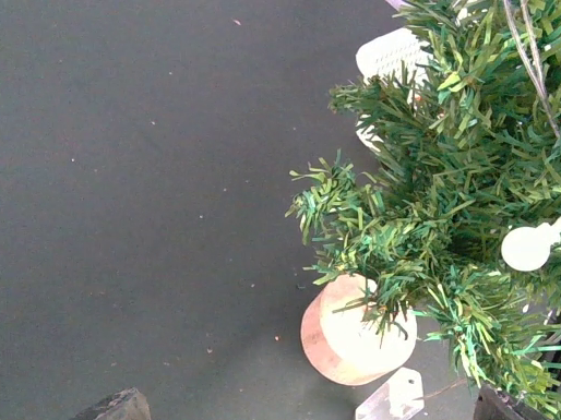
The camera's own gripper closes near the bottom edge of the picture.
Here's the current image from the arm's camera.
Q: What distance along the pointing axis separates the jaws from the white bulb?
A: 6.6 cm
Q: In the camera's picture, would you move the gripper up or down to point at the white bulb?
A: up
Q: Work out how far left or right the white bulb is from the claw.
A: 7.3 cm right
